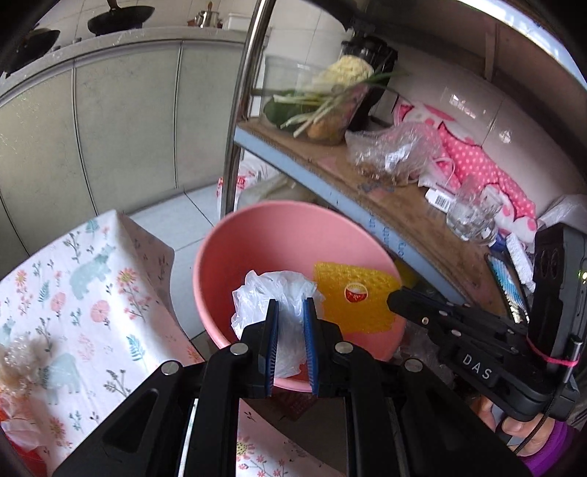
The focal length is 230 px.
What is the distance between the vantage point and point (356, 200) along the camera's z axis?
306mm

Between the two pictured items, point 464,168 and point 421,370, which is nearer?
point 421,370

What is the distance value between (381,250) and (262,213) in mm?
154

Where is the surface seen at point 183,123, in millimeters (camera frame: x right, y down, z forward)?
(-430, -500, 720)

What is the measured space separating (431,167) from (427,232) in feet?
0.635

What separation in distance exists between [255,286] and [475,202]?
1.094ft

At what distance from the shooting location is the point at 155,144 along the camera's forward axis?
0.691 meters

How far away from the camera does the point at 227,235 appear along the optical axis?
0.242m

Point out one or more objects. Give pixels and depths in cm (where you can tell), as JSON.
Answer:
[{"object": "yellow foam fruit net", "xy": [352, 294]}, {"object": "floral tablecloth table", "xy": [92, 294]}, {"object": "pink bin", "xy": [235, 257], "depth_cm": 27.6}, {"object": "crumpled white plastic bag", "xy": [262, 294], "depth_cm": 13.2}]

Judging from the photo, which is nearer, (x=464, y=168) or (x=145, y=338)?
(x=145, y=338)

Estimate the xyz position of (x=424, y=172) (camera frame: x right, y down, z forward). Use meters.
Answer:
(0.260, -0.152, 0.372)

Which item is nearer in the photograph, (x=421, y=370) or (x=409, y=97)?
(x=421, y=370)

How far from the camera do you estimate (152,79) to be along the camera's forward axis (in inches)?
19.37

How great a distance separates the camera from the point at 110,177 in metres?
0.625

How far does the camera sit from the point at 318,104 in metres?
0.337

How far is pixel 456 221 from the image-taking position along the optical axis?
0.949ft

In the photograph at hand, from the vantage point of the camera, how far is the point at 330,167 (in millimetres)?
337

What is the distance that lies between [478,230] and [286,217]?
29.9 cm
